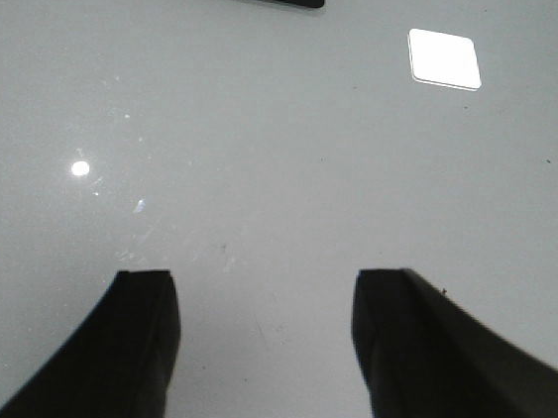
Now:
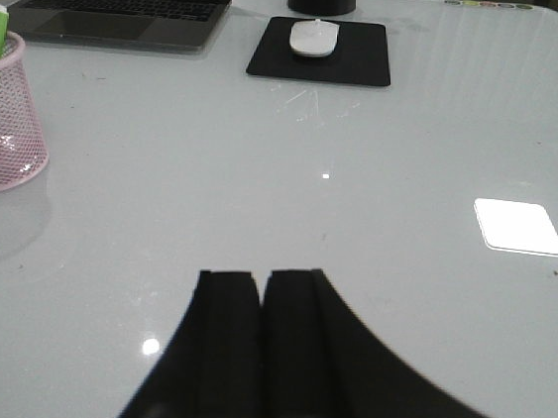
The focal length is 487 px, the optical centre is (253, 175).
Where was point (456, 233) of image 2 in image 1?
[359, 239]
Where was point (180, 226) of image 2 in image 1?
[62, 234]
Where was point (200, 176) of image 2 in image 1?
[88, 155]
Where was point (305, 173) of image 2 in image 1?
[212, 151]
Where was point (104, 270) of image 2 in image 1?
out of view
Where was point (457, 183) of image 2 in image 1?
[372, 167]
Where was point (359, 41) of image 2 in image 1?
out of view
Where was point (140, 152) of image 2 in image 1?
[12, 112]
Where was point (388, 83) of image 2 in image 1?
[321, 4]
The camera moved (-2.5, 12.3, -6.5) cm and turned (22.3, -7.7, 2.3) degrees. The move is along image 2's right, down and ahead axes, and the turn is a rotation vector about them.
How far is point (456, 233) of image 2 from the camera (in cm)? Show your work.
Same point in image 1: (359, 239)
Lens distortion: small
With the camera's turn undone = (359, 239) rotated by (-22.3, 7.7, -2.3) degrees = (459, 455)
Disparity in y = 455 − 233 = 222 px
Pixels from centre = 455 − 175 = 280 px
Depth = (focal length × move down − pixels from centre × move ahead) / disparity = (487 × 12.3 − 280 × (-6.5)) / 222 = (5990.1 − (-1820)) / 222 = 7810.1 / 222 = 35.2 cm
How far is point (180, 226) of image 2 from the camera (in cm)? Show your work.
Same point in image 1: (62, 234)
Lens distortion: small
With the camera's turn undone = (62, 234) rotated by (-22.3, 7.7, -2.3) degrees = (121, 447)
Disparity in y = 447 − 226 = 221 px
Pixels from centre = 447 − 175 = 272 px
Depth = (focal length × move down − pixels from centre × move ahead) / disparity = (487 × 12.3 − 272 × (-6.5)) / 221 = (5990.1 − (-1768)) / 221 = 7758.1 / 221 = 35.1 cm
